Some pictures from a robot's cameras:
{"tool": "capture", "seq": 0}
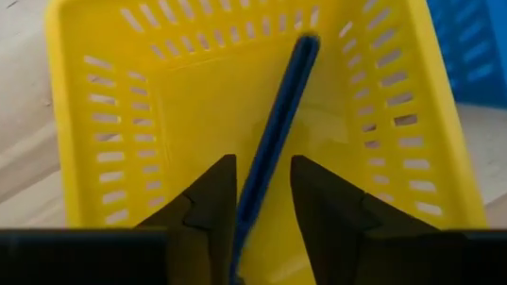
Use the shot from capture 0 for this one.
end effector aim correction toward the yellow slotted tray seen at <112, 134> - Left 0.058 metres, up 0.009 metres.
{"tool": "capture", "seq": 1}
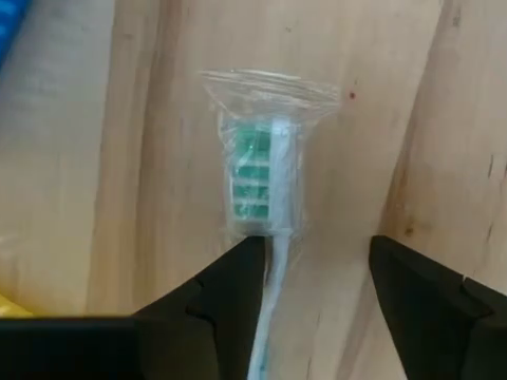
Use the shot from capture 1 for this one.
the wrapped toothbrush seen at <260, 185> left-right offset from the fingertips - Left 0.019 metres.
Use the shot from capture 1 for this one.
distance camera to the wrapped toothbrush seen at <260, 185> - 0.101 metres.
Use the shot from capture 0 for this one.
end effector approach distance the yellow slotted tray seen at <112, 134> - 0.012 metres.
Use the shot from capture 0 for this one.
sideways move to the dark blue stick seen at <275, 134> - Right 0.006 metres.
